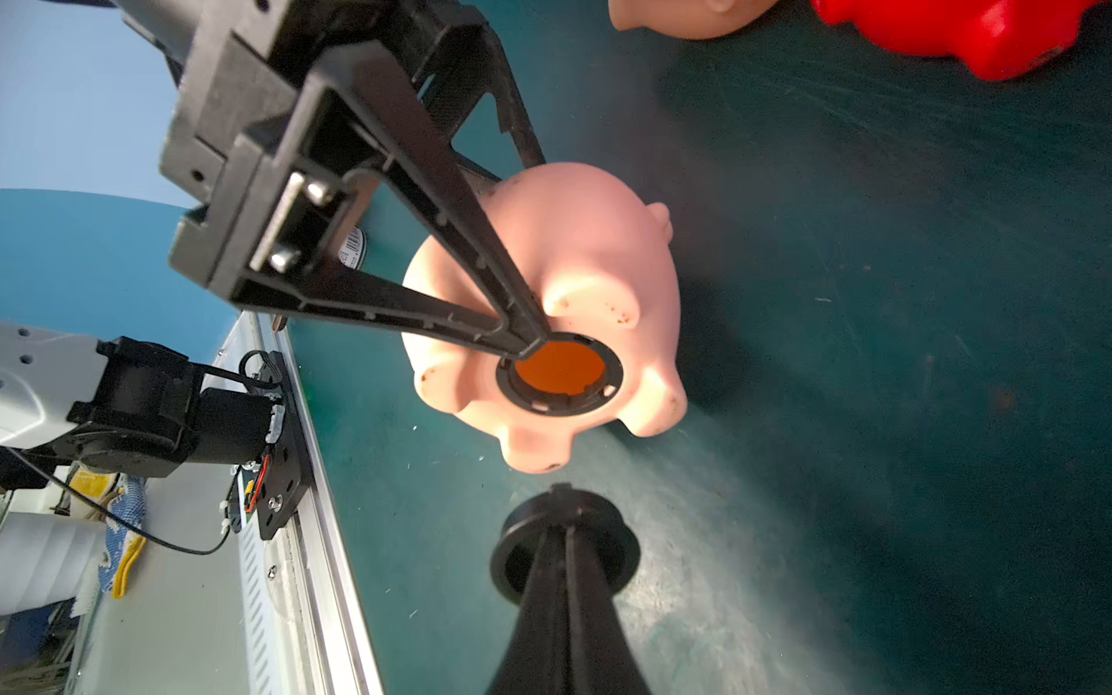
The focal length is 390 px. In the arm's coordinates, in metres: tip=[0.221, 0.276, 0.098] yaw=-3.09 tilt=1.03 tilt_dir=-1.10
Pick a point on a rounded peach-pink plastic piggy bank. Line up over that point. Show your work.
Rounded peach-pink plastic piggy bank: at (584, 240)
Where the gripper would land: (675, 543)
Offset right in the image ≈ 0.009 m, after correcting for the viewing angle (in raw pixels, the point is left of the landing spot)
Offset up in the image ≈ 0.085 m
Image right, in the arm's axes = (cos(yaw), sin(yaw)) = (cos(-3.09), sin(-3.09)) = (-0.999, -0.052)
Image up, in the arm's axes = (-sin(yaw), cos(yaw)) = (0.052, -0.999)
Move = offset right × image right + offset up × image up = 0.009 × (-0.999, -0.052) + 0.085 × (0.052, -0.999) = (-0.005, -0.085) m
Goal = tip + move = (0.221, 0.276) + (-0.005, -0.085) = (0.216, 0.191) m
Length of the move = √((-0.005)² + (-0.085)²) = 0.085 m
Lined up already (within 0.02 m)? 0.085 ≥ 0.02, so no
